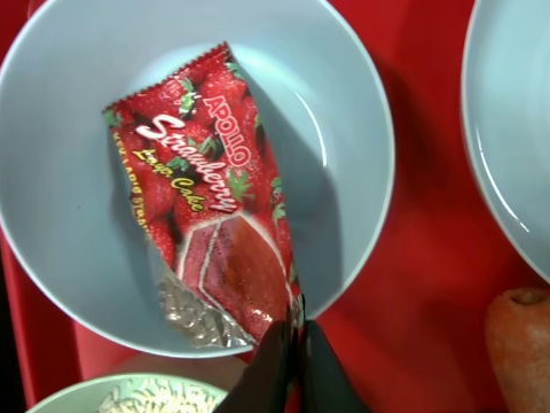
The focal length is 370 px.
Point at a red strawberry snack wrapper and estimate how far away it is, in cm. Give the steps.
Position in the image: (187, 131)
Edges: (140, 223), (280, 180)
Size in pixels = √((280 − 140)² + (223 − 180)²) = 146 px
Actual size ≈ 5.1 cm
Depth = focal length × actual size / size in pixels = 370 × 5.1 / 146 = 12.9 cm
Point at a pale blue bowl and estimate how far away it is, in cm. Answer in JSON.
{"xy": [97, 47], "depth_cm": 12.4}
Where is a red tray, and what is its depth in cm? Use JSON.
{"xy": [403, 322], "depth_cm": 16.1}
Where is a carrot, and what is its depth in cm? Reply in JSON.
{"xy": [541, 339], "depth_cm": 12.8}
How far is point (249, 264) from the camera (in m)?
0.116
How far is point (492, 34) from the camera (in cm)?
14.7
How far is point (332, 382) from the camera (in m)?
0.062
